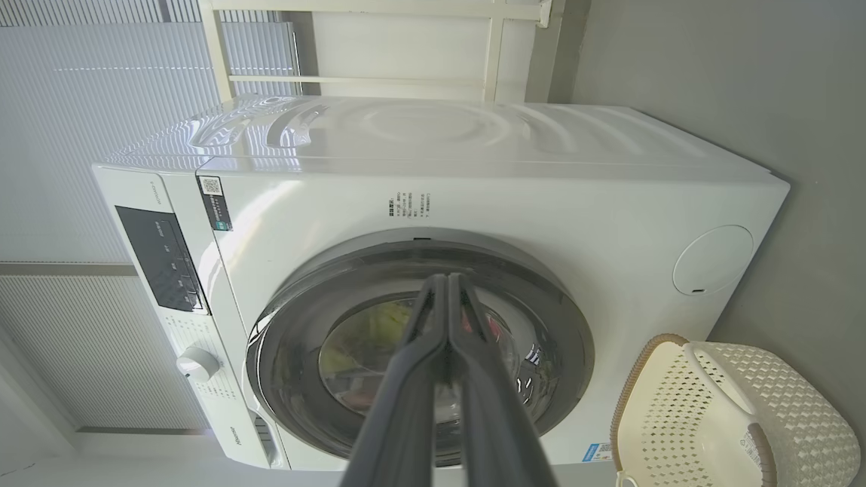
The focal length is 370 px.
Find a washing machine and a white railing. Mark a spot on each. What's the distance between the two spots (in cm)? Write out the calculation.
Washing machine: pixel (297, 202), depth: about 38.7 cm
White railing: pixel (494, 10), depth: about 95.8 cm
Difference across the image: about 62.6 cm
Depth difference = 95.8 - 38.7 = 57.1 cm
Total distance = sqrt(difference across the image^2 + depth difference^2) = sqrt(62.6^2 + 57.1^2) = 84.7 cm
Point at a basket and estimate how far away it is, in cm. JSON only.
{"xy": [699, 432], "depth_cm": 50.0}
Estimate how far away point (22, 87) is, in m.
1.066
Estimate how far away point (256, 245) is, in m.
0.415
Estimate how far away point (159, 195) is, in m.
0.383
